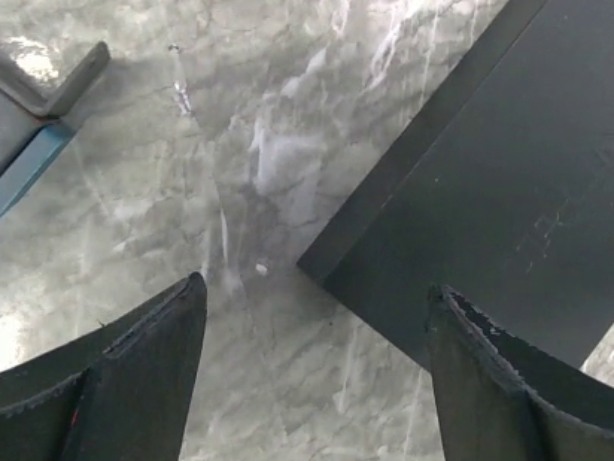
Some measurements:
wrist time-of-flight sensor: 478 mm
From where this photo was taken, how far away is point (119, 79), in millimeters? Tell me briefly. About 163 mm from the camera.
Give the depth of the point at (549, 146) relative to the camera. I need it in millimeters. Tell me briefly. Its depth is about 178 mm.
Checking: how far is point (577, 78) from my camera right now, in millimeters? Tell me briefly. 176 mm.
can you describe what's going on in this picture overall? the camera looks down at a shiny grey surface with a marble-like pattern. a flat black object with scuff marks sits on the right, and part of a grey and blue object pokes in at the upper left. two dark gripper fingers reach in from the bottom corners.
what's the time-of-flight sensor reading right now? 478 mm
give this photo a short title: gripper over a marbled grey surface
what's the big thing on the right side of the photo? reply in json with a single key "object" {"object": "flat black panel or box with scuff marks"}
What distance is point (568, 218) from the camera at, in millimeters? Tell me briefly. It's about 185 mm away.
